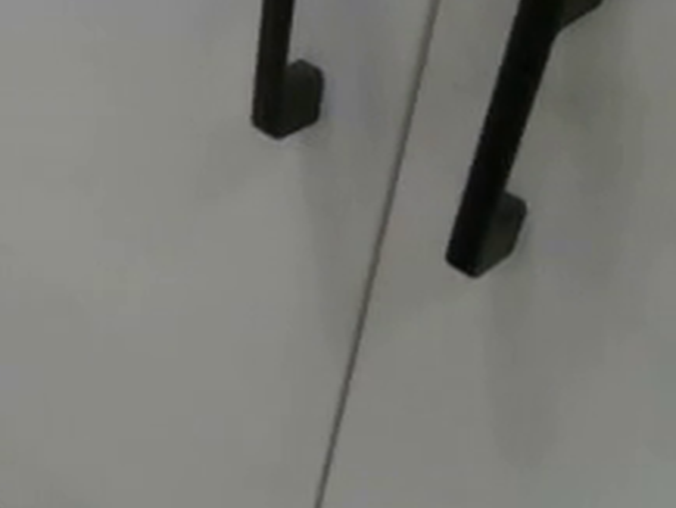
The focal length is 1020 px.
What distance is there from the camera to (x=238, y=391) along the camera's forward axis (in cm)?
45.0

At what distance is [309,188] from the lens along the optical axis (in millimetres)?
361

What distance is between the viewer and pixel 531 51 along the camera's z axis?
0.831 feet

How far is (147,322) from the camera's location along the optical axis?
47.5 centimetres

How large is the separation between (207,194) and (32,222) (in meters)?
0.147

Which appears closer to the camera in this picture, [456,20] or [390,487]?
[456,20]

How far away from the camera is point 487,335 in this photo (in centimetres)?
33.8

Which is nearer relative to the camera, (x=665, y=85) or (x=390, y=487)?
(x=665, y=85)

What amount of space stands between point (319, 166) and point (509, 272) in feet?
0.253

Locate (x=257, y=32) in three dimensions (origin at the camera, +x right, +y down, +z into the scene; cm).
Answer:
(-2.8, -7.5, 34.3)

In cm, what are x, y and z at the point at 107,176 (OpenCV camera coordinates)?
(-10.2, -3.4, 44.1)

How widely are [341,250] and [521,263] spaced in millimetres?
74

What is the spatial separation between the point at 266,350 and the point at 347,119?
0.125 meters

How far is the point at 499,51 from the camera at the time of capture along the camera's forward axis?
0.286 meters

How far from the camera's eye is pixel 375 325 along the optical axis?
1.222 ft

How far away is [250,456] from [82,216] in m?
0.137

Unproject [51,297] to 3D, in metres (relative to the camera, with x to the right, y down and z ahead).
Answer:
(-0.153, 0.023, 0.530)

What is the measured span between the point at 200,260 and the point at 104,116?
2.87 inches

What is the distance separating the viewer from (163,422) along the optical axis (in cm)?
51.1

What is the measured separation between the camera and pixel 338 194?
353 millimetres
